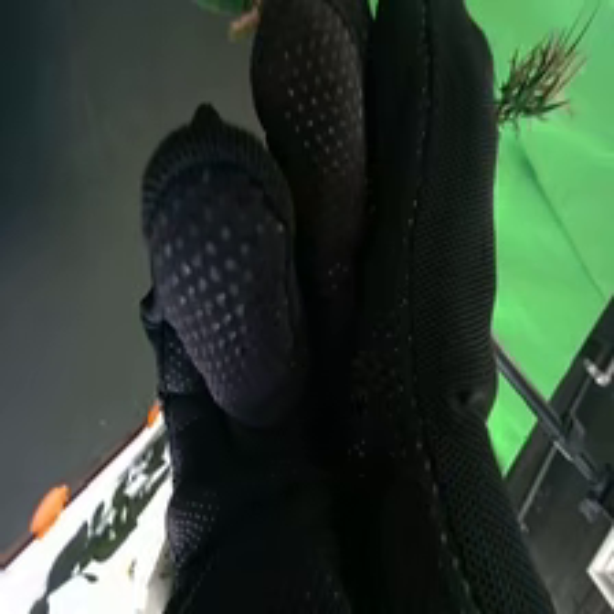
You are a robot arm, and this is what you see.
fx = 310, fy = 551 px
Give me the range from the camera to pixel (x=587, y=568). I need it in centimeters.
145.9
Give me the range from the camera to pixel (x=519, y=379). I need it in centimeters.
46.5
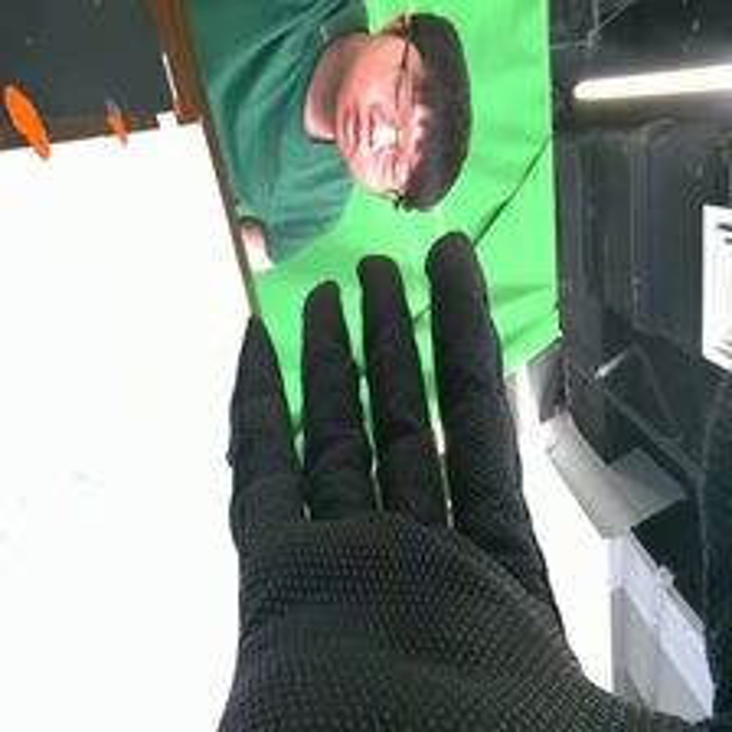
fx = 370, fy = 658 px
Give me the range from the camera to the strip light near (x=655, y=83). I need it in centimeters.
145.5
Give me the range from the camera to pixel (x=589, y=334). I need it in centimeters.
207.3
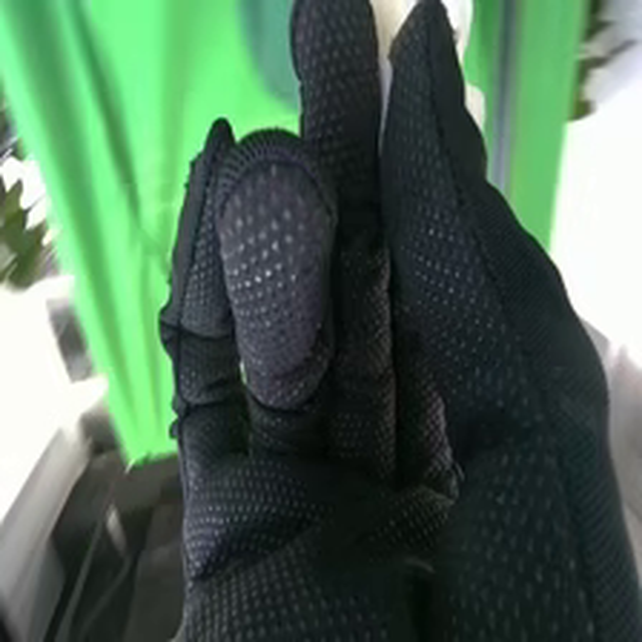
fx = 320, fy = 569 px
Give me the range from the camera to pixel (x=141, y=422). I need it in centimeters.
106.2
Give me the range from the camera to pixel (x=104, y=548). I need it in centimeters.
179.1
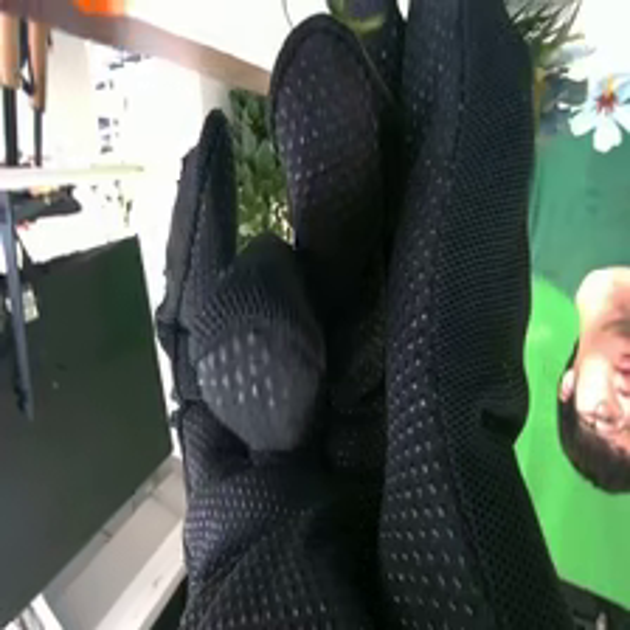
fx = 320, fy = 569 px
Give me the range from the camera to pixel (x=575, y=547). I need it in centimeters.
118.6
Give me the range from the camera to pixel (x=547, y=403). I need it in centimeters.
111.4
